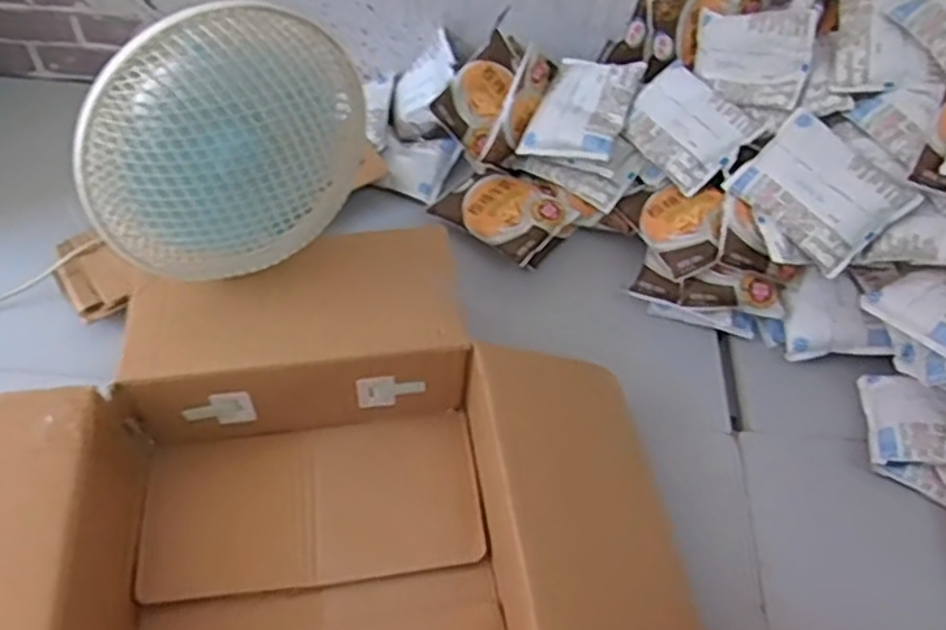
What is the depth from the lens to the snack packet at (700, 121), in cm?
77.6
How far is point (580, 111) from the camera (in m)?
0.794
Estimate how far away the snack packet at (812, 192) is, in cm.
69.1
